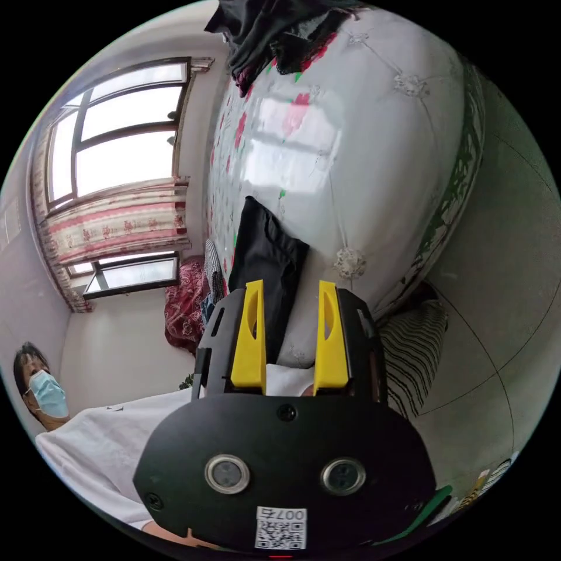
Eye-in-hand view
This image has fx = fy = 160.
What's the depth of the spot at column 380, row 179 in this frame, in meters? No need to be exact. Approx. 0.10 meters.
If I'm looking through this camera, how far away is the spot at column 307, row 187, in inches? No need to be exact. Approx. 7 inches.
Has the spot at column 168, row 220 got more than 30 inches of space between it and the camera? Yes.
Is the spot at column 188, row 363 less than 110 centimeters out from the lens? No.
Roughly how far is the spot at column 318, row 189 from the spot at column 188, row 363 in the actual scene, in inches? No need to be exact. Approx. 78 inches.
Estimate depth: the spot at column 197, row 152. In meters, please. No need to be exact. Approx. 1.17 meters.
